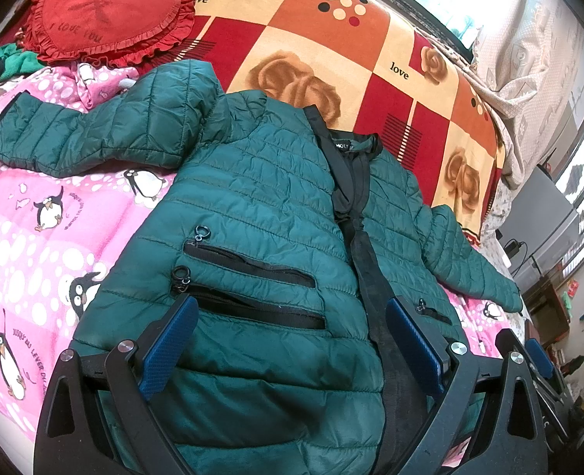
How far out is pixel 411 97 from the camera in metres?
0.475

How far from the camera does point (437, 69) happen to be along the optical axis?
0.456m

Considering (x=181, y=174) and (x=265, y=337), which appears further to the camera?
(x=181, y=174)

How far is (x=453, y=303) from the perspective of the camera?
0.434 meters

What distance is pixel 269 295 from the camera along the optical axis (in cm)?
17.7

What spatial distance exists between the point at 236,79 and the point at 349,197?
324 millimetres

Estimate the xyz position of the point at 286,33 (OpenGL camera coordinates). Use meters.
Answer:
(-0.010, 0.444, -0.383)

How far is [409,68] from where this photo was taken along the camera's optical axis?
44.9cm

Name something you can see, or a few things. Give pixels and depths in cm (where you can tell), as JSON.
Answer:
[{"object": "pink penguin-print quilt", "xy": [31, 229]}, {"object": "dark green quilted jacket", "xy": [255, 197], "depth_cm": 26.6}, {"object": "red heart cushion", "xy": [97, 16]}]

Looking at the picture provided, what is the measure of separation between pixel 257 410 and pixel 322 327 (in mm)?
86

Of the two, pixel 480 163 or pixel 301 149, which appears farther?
pixel 480 163

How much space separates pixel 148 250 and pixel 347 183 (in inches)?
12.65

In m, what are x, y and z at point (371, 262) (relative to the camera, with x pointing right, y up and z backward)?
(0.095, -0.030, -0.277)

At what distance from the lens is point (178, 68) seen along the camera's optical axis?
23.1 cm

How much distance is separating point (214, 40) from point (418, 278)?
0.612 meters

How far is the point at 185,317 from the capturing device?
3.93 inches

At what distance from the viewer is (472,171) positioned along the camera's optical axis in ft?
1.856
